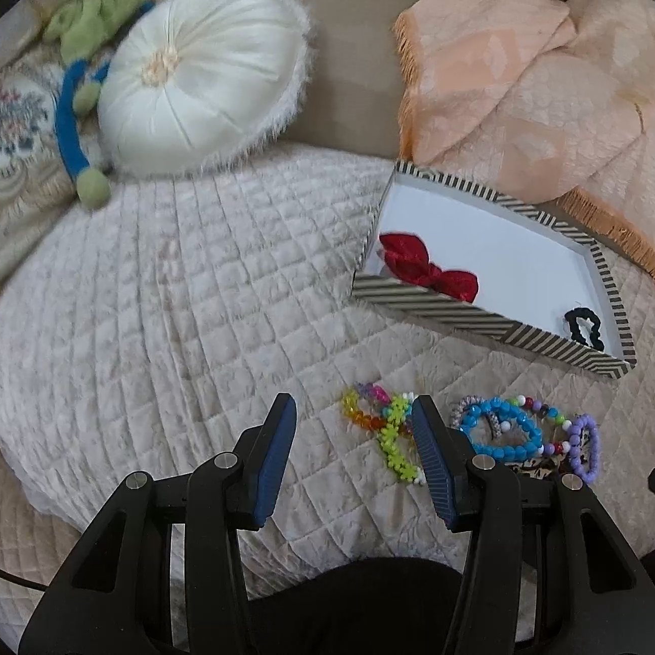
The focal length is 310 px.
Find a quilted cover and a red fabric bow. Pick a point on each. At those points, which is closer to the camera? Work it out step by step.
Quilted cover: at (167, 312), depth ≈ 24.6 cm
Red fabric bow: at (405, 253), depth ≈ 28.6 cm
Compare the depths: 24.6 < 28.6
Closer: quilted cover
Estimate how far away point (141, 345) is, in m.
0.225
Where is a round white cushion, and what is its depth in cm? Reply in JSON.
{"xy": [214, 96], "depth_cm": 29.6}
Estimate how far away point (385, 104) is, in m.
0.408
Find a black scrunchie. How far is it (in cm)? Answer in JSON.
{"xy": [581, 312], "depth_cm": 29.0}
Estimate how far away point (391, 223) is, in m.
0.342
